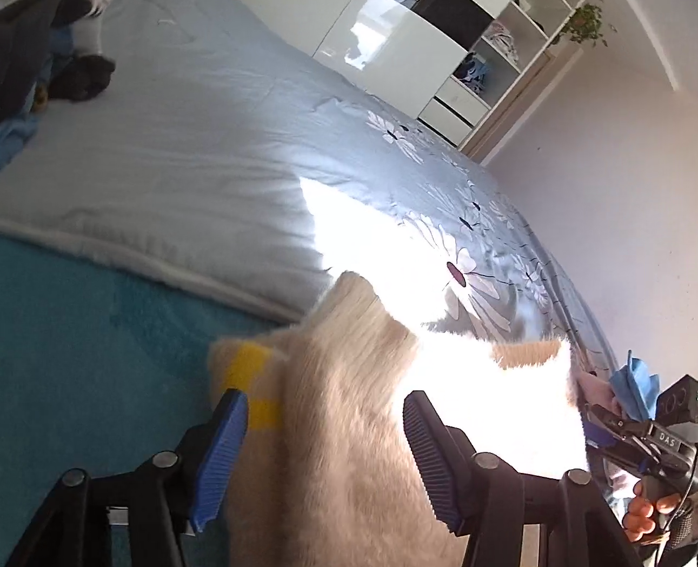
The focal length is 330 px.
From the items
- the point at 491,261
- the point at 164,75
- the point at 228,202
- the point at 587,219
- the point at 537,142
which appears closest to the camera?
the point at 228,202

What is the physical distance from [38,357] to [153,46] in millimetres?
701

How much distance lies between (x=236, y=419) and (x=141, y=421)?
10.2 centimetres

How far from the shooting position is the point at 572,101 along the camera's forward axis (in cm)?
234.8

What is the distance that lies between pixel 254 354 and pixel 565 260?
2.648m

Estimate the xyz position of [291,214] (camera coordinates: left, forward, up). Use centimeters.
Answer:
(5.7, 33.0, 7.0)

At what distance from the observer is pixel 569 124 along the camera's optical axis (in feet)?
7.740

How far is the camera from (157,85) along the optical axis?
38.9 centimetres

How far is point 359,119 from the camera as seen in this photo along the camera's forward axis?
810mm

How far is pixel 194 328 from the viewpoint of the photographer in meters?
0.208

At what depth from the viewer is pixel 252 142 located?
0.402 metres

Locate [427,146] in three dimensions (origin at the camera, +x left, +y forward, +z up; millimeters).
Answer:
(-287, 1095, 490)

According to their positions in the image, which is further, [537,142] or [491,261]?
[537,142]

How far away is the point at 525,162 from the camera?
2.803 meters

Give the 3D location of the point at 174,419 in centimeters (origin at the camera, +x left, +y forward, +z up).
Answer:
(10.1, 16.2, -7.8)

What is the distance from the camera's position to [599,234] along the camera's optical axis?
192.2 centimetres

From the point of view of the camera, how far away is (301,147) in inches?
18.49

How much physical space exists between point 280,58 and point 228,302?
1036 mm

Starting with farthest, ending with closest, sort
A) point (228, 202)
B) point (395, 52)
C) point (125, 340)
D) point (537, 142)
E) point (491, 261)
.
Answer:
point (537, 142) > point (395, 52) > point (491, 261) > point (228, 202) > point (125, 340)

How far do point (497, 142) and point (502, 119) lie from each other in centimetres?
31.3

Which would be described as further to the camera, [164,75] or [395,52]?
[395,52]

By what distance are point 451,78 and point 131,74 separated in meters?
1.769
